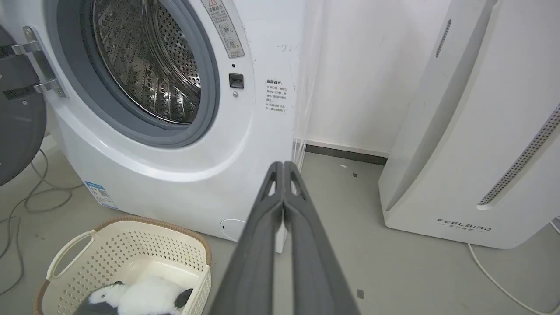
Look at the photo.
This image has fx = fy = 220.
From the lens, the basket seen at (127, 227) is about 52 centimeters away.
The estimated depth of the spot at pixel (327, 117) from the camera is 88 centimeters.
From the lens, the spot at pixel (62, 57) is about 39 centimeters away.
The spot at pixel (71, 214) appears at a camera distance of 69 centimeters.
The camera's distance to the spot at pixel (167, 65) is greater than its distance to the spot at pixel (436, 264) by 9 centimeters.
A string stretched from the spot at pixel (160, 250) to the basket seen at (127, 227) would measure 10 centimeters.
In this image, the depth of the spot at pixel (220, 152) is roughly 43 centimeters.
